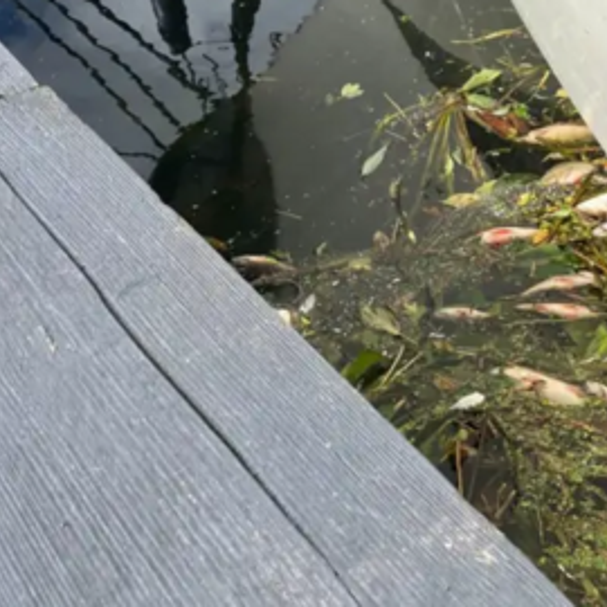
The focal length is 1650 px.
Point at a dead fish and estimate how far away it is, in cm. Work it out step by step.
Pixel: (545, 385)
Endpoints: (495, 369), (585, 401)
Size in pixels = sqrt((585 - 495)^2 + (401 - 369)^2) = 96 px
Actual size: about 15.0 cm
Depth = focal length * actual size / size in pixels = 1650 * 15.0 / 96 = 257.8 cm
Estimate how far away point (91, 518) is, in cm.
171.6
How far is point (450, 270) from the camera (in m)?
2.805
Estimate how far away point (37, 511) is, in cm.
172.4
